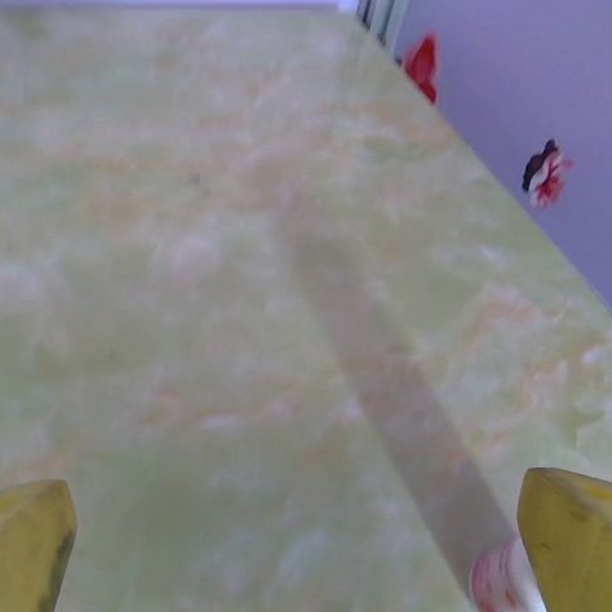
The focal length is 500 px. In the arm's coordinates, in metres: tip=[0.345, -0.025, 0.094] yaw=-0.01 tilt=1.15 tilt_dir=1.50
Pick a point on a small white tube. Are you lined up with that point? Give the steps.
Small white tube: at (499, 579)
Going straight down, the gripper lands at: (259, 594)
Gap right in the picture ≈ 0.072 m
Gap up in the picture ≈ 0.003 m
Picture right, in the arm's axes = (cos(yaw), sin(yaw)) = (cos(-0.01), sin(-0.01)) = (1.000, -0.010)
Picture up, in the arm's axes = (-sin(yaw), cos(yaw)) = (0.010, 1.000)
Move = gap right × picture right + gap up × picture up = 0.072 × (1.000, -0.010) + 0.003 × (0.010, 1.000) = (0.072, 0.002) m
Goal = tip + move = (0.345, -0.025) + (0.072, 0.002) = (0.417, -0.023) m
Distance to move = √(0.072² + 0.002²) = 0.072 m
Lined up (within 0.02 m)? 0.072 ≥ 0.02, so no
